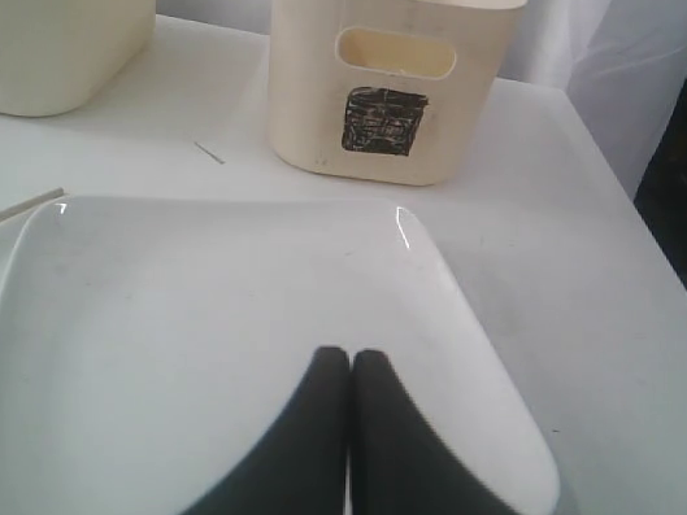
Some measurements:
Between pixel (131,139) and pixel (1,251), the one more in the foreground is pixel (1,251).
Pixel (131,139) and the large white plate at (199,327) are 21 centimeters apart.
The depth of the large white plate at (199,327) is 35 centimeters.
distance from pixel (1,251) to pixel (348,39) is roughly 26 centimeters
The camera sees pixel (490,234) at a depth of 47 centimeters.
